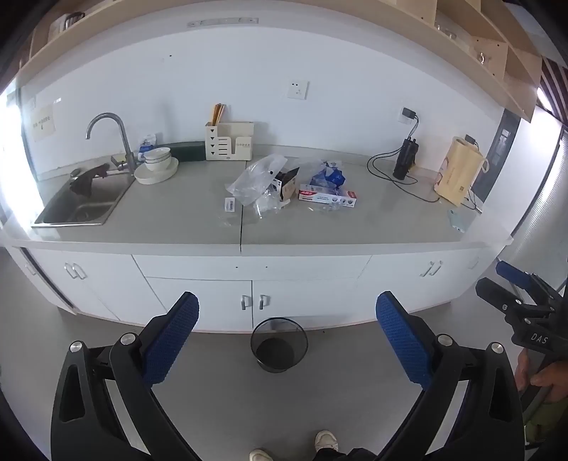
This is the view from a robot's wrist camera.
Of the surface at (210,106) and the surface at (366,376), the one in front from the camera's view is the surface at (210,106).
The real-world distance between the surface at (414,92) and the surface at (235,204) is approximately 101.0 cm.
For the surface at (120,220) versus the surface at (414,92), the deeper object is the surface at (414,92).
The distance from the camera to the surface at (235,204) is 67.0 cm.
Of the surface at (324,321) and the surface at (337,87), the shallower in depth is the surface at (337,87).
